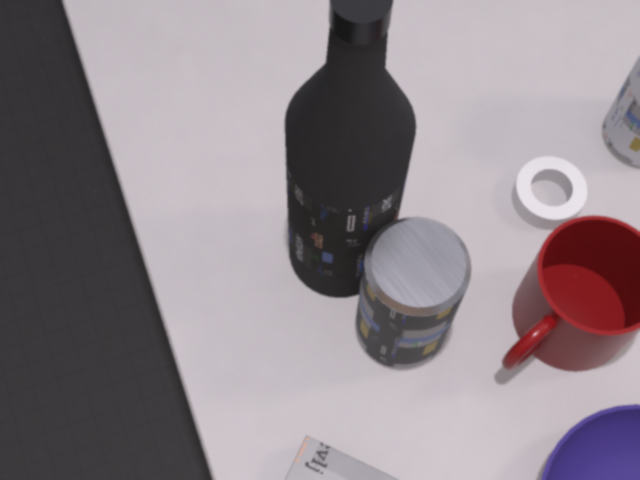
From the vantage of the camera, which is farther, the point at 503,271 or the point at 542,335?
the point at 503,271

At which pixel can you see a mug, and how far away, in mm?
(584,291), 707 mm

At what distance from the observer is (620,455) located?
0.66 metres

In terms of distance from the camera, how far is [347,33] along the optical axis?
450mm

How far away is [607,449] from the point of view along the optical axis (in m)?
0.66

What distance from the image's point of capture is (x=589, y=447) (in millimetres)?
651

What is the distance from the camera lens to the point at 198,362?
2.248 feet

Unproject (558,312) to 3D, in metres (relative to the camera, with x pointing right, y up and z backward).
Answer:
(0.153, -0.047, -0.616)

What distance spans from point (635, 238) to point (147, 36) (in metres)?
0.42

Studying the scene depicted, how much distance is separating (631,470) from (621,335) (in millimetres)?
107

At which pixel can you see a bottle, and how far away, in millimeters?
(346, 151), 522 millimeters

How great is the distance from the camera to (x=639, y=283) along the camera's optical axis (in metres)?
0.67

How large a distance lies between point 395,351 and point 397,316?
0.07 meters

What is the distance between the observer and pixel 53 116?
164.7 centimetres

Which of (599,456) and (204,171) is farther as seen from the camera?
(204,171)

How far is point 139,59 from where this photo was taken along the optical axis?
2.585 feet

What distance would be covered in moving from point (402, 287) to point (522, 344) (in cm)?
10.0

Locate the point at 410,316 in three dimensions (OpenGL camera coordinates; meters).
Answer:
(0.055, -0.046, -0.579)

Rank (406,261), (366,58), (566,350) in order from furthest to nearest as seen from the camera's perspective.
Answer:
(566,350) → (406,261) → (366,58)
